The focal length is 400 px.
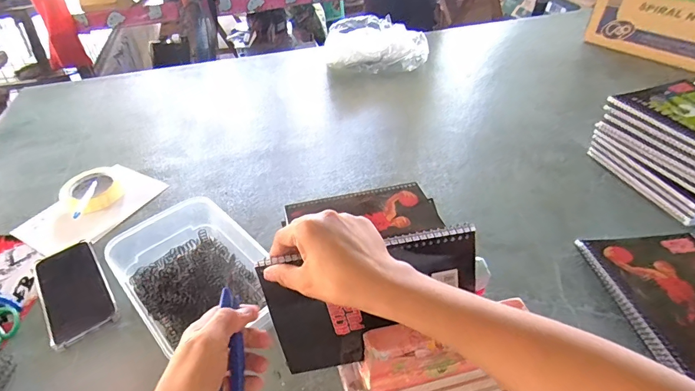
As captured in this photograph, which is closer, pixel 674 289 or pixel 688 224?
pixel 674 289

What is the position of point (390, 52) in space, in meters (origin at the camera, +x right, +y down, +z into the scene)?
(0.112, -0.391, 1.082)

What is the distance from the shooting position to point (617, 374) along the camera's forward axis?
0.906ft

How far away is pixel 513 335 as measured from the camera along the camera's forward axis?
0.29 meters

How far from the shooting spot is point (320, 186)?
2.328 ft

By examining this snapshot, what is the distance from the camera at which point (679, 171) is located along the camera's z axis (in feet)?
2.06

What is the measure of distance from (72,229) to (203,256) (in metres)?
0.25

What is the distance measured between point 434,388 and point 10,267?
2.049 ft

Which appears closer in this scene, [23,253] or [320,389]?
[320,389]

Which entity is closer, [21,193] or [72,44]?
[21,193]

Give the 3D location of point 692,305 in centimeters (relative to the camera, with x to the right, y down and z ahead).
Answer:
(39.4, 12.5, 50.3)

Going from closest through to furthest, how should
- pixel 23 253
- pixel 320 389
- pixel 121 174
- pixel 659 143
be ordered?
1. pixel 320 389
2. pixel 23 253
3. pixel 659 143
4. pixel 121 174

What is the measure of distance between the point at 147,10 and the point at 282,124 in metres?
1.44

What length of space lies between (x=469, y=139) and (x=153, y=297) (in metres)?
0.63

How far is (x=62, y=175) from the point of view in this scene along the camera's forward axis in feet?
2.48

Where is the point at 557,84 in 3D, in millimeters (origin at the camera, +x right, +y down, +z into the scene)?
(535, -288, 1069)

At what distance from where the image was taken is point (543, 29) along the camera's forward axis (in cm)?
127.6

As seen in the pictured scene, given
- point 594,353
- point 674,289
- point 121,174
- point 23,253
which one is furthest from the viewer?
point 121,174

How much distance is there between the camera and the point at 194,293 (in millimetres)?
484

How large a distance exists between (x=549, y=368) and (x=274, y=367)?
0.29 metres

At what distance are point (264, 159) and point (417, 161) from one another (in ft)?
0.97

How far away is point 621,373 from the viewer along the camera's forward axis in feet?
0.91

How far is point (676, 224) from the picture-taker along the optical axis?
0.65 m
